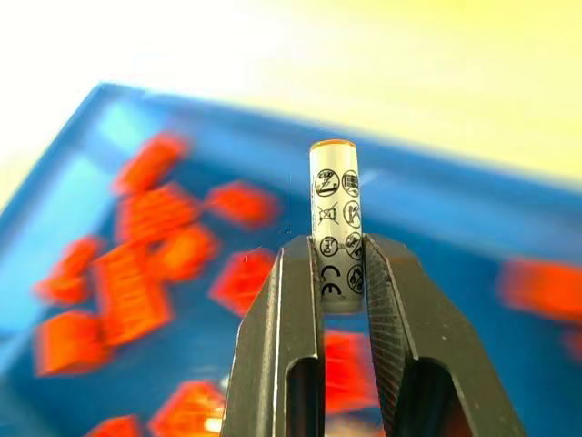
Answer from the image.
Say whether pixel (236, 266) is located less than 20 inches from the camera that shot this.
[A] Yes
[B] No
A
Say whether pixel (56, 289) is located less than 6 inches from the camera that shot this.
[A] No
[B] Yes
A
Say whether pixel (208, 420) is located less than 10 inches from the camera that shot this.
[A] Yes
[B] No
A
